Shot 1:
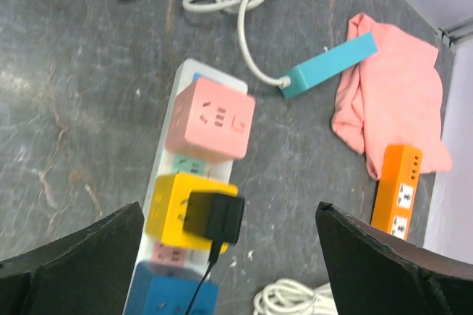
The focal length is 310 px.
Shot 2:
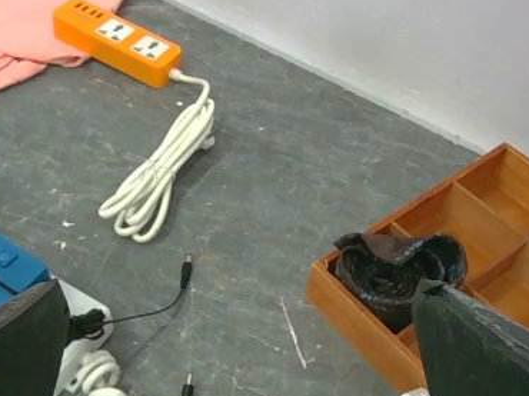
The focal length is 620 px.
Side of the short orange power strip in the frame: left.
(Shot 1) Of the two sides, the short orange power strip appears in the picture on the right.
